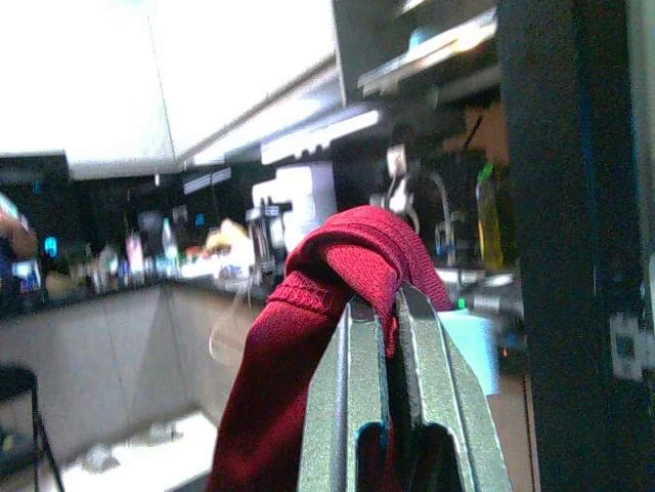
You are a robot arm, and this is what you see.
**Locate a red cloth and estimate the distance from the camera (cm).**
column 348, row 251, 10.6cm

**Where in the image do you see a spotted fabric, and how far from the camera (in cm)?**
I can't answer that: there isn't a spotted fabric in the photo.

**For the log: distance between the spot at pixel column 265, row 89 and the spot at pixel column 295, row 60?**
It's about 16.6cm.

